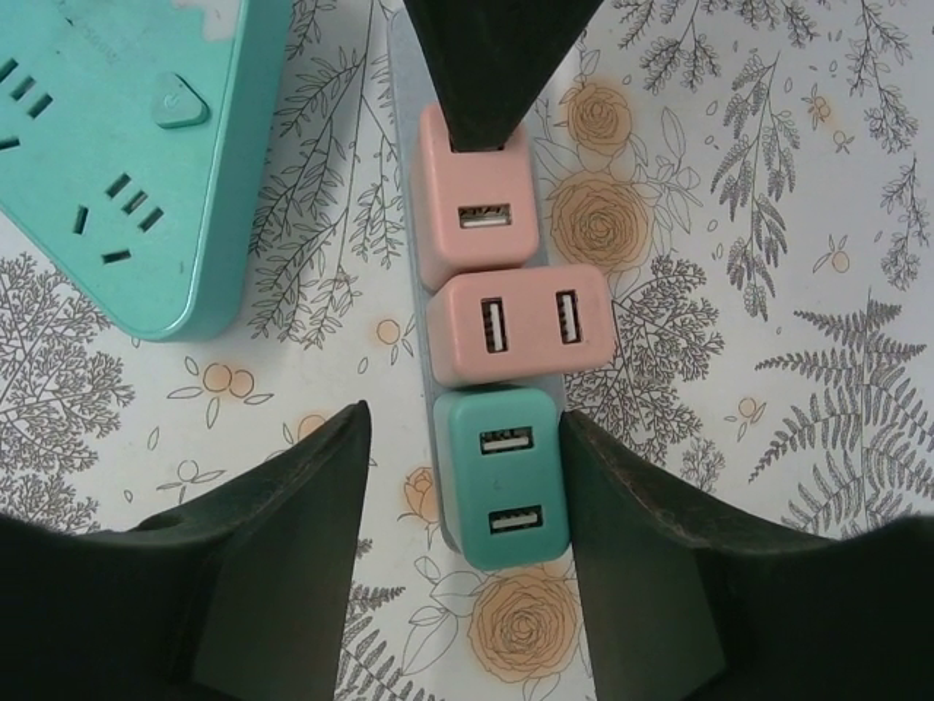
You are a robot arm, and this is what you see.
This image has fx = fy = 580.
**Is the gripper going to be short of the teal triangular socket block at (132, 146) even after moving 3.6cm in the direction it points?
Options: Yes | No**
Yes

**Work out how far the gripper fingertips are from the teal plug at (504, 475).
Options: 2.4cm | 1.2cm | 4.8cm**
2.4cm

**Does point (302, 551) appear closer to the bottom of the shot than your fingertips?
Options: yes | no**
yes

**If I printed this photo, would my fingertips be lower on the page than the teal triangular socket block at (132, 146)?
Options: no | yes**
yes

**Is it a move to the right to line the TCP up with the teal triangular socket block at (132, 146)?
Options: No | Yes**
No

